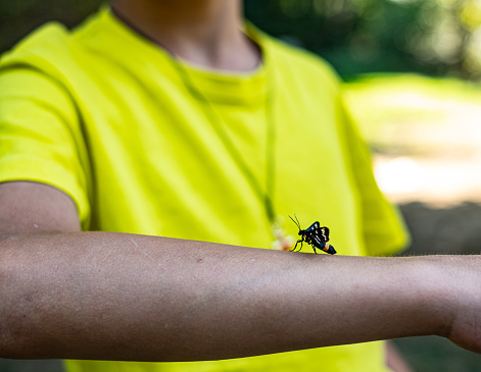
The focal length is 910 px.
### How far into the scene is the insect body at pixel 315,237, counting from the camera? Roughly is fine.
roughly 0.43 metres

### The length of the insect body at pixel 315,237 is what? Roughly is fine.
roughly 0.03 metres

